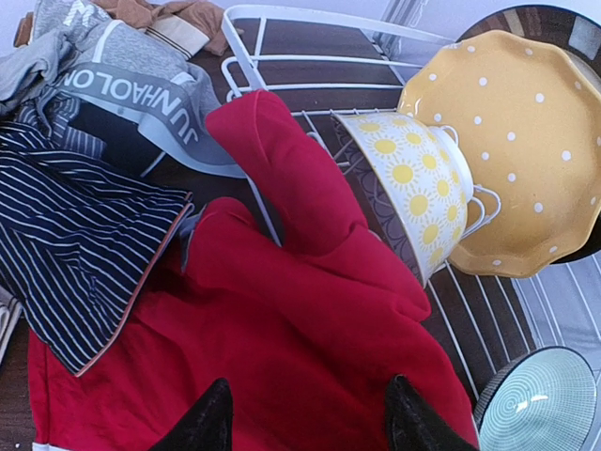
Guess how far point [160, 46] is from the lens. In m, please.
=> Somewhere near 0.224 meters.
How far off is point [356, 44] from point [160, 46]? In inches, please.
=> The distance is about 10.9 inches.
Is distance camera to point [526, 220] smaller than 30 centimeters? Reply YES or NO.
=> YES
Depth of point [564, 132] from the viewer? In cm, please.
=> Depth: 17.2 centimeters.
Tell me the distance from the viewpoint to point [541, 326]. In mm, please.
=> Approximately 263 millimeters.
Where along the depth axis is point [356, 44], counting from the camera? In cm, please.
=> Somewhere near 39.4 centimeters.
